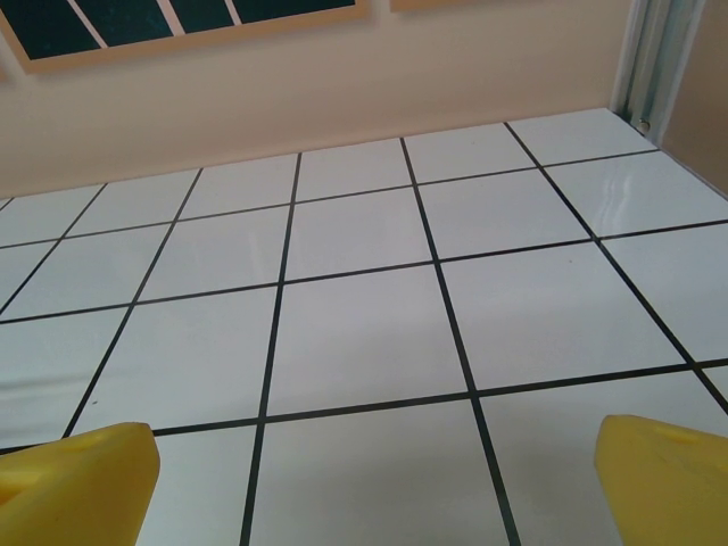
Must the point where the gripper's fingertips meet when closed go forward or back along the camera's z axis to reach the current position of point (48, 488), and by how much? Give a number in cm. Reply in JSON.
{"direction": "back", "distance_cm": 2.7}

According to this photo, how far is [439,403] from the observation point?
0.207 m

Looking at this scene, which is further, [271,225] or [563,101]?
[563,101]

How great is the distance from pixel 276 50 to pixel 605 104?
34.0cm

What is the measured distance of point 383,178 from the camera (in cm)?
37.8

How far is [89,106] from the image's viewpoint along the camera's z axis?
445 mm

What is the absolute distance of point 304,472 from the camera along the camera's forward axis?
0.623 feet

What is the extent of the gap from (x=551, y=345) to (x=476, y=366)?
0.130 ft

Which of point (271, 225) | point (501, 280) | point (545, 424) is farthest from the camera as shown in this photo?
point (271, 225)

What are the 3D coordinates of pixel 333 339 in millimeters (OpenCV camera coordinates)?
(-16, 34, 246)

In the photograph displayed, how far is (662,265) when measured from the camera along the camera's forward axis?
25.4 cm

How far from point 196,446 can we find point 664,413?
0.206 m

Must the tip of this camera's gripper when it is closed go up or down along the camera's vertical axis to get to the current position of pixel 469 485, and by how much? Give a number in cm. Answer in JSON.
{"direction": "down", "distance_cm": 4.7}

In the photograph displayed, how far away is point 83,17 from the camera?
1.308 feet

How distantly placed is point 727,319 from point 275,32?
40.8 centimetres

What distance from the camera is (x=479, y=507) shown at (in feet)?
0.555

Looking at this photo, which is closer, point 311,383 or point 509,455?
point 509,455

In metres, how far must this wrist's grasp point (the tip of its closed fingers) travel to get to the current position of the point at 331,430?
0.117

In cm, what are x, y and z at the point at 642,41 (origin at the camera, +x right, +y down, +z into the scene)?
(26.4, -22.4, 42.2)

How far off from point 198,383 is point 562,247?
22.7 centimetres

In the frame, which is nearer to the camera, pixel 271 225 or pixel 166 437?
pixel 166 437

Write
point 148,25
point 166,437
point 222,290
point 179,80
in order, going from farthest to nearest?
1. point 179,80
2. point 148,25
3. point 222,290
4. point 166,437

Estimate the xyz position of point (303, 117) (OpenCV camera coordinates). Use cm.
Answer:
(-6.2, -16.4, 46.0)

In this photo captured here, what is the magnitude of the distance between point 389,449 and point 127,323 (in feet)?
0.612

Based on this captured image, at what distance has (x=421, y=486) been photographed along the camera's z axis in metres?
0.179

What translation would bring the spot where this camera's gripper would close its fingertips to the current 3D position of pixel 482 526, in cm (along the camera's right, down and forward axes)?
(4.2, 5.7, 7.1)

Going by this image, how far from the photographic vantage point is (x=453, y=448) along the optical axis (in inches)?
7.43
